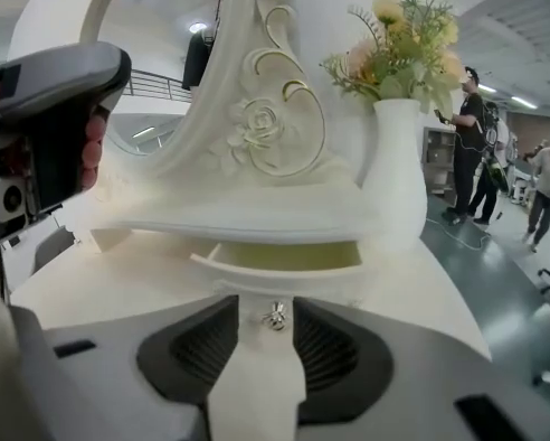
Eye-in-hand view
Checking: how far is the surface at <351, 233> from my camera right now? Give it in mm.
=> 138 mm
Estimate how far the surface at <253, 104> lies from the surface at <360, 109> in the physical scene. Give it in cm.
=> 15.1 cm
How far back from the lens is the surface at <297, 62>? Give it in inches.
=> 6.7 in
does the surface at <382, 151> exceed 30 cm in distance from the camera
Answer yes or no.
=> no
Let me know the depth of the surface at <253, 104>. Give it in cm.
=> 20.4 cm
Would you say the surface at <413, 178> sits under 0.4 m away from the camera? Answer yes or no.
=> yes
